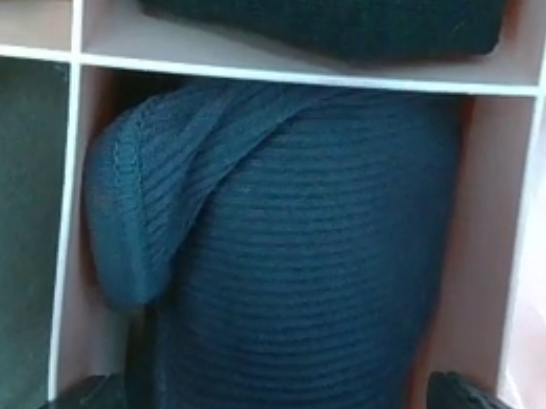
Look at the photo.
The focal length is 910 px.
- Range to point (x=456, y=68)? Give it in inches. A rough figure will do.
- I'd say 5in.
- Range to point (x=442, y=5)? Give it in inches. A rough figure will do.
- I'd say 4in.
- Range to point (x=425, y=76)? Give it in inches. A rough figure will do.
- I'd say 5in.
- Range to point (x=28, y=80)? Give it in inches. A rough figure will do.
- I'd say 5in.
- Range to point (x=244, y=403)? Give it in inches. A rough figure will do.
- I'd say 6in.
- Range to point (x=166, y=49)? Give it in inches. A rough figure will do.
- I'd say 5in.
